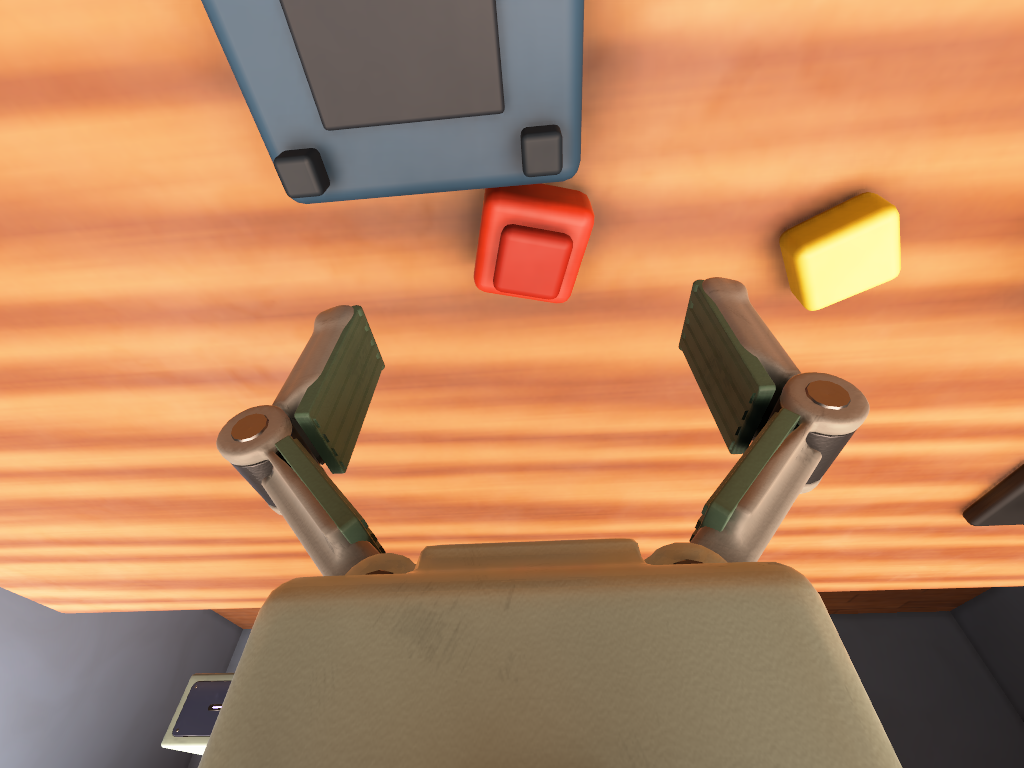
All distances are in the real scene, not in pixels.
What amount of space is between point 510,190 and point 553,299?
4.8cm

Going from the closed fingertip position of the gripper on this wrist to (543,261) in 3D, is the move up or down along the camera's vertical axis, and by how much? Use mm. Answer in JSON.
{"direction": "up", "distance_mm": 28}

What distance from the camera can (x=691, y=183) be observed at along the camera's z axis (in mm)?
180

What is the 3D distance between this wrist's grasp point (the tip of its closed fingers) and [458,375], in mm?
128

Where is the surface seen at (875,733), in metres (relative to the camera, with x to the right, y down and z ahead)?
(0.035, 0.034, 0.042)

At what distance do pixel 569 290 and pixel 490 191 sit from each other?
0.052 meters

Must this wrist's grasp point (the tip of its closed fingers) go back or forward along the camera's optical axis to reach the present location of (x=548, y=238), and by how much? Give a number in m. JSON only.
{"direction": "forward", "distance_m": 0.027}

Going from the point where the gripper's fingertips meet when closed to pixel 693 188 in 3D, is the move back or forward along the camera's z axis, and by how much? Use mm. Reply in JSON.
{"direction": "forward", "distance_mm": 46}

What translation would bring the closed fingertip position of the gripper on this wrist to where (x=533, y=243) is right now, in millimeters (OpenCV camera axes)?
(4, -34, 27)

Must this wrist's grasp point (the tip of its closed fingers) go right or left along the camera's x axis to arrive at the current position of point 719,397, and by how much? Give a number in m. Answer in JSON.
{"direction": "right", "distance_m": 0.048}

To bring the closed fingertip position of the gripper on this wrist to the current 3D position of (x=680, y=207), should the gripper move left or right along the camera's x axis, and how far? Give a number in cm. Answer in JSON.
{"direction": "right", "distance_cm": 6.8}

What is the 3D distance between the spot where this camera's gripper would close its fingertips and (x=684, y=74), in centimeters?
10.9

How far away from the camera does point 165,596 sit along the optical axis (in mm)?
509

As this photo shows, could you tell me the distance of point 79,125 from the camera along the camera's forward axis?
0.544ft

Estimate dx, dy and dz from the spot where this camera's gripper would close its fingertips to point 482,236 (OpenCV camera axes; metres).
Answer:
(-0.016, -0.040, 0.037)

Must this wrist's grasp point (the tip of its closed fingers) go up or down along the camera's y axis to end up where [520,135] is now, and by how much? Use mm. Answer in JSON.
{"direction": "up", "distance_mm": 56}

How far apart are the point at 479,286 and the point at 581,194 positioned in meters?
0.055

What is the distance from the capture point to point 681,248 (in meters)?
0.200

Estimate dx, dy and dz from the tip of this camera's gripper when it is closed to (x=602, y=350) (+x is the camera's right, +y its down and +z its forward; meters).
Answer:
(0.046, 0.000, 0.108)

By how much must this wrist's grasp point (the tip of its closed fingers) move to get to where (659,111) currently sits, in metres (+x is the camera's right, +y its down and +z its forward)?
(0.051, -0.083, 0.027)
